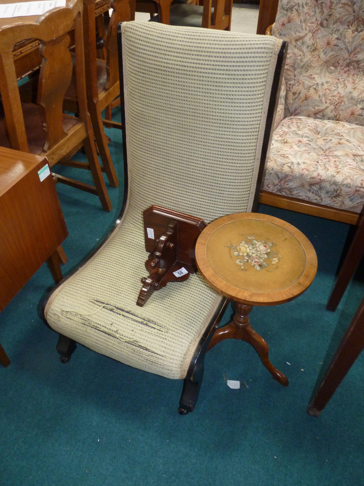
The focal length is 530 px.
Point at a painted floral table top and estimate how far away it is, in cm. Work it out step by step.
Position in the image: (256, 255)
Edge pixels: (207, 245), (305, 266)
Apparent size = √((305 − 207)² + (266 − 245)²) = 100 px
Real size ≈ 24.8 cm
Distance from the camera = focal length × real size ÷ apparent size = 530 × 24.8 ÷ 100 = 131.4 cm
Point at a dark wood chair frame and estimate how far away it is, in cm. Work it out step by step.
Position in the image: (219, 313)
Edge pixels: (178, 409), (286, 42)
Apparent size = √((286 − 178)² + (409 − 42)²) = 383 px
Real size ≈ 102.7 cm
Distance from the camera = focal length × real size ÷ apparent size = 530 × 102.7 ÷ 383 = 142.1 cm
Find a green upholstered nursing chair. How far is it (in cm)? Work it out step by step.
Position in the image: (174, 176)
Edge pixels: (125, 363), (218, 30)
Apparent size = √((218 − 125)² + (363 − 30)²) = 346 px
Real size ≈ 92.1 cm
Distance from the camera = focal length × real size ÷ apparent size = 530 × 92.1 ÷ 346 = 141.1 cm
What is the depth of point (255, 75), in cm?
129.3
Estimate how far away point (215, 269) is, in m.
1.264
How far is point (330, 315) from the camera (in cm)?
182.9
